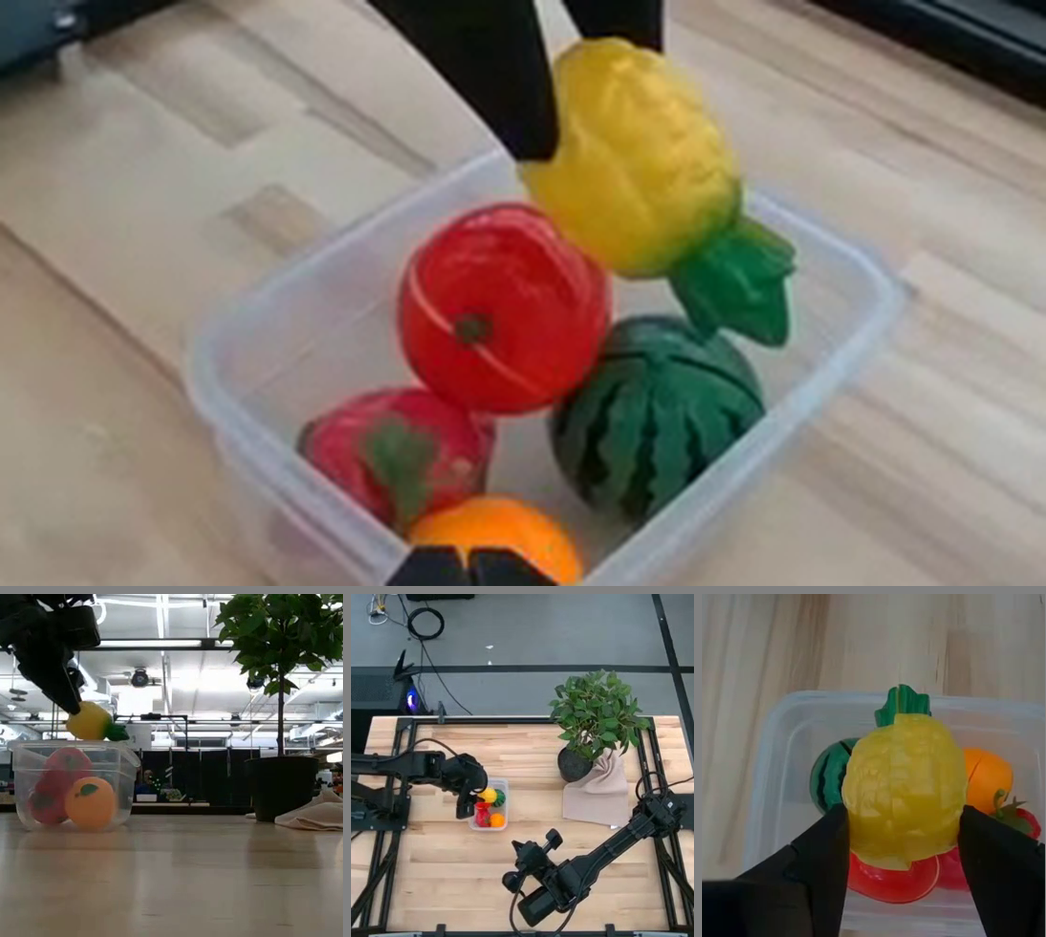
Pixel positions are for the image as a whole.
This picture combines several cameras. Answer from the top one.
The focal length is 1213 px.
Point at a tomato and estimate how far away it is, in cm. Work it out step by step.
Position in the image: (502, 304)
Opposite edges: (420, 243), (575, 383)
Size in pixels = √((575 - 420)² + (383 - 243)²) = 209 px
True size ≈ 5.6 cm
Distance = focal length · true size / size in pixels = 1213 · 5.6 / 209 = 32.5 cm
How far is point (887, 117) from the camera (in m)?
0.531
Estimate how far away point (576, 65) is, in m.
0.264
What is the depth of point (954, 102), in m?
0.541
